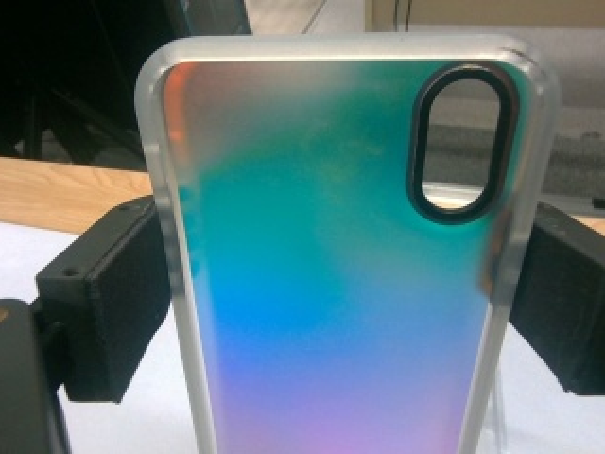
Q: If I'm looking through this camera, how far away is pixel x=8, y=103, in centimeters?
A: 131.4
Q: Guess how far pixel x=69, y=241 is from the lens. Answer in centimeters.
A: 35.7
Q: Is pixel x=573, y=405 set back farther from the camera than pixel x=356, y=150? Write 1 for yes and 0 for no.
A: 1
Q: What's the depth of pixel x=14, y=38 in this frame, in centimeters?
A: 120.6
Q: Camera-wise, pixel x=585, y=86 or pixel x=496, y=384, which is closer?
A: pixel x=496, y=384
Q: how far apart pixel x=496, y=384 and pixel x=14, y=38
Answer in centimeters.
A: 151.9
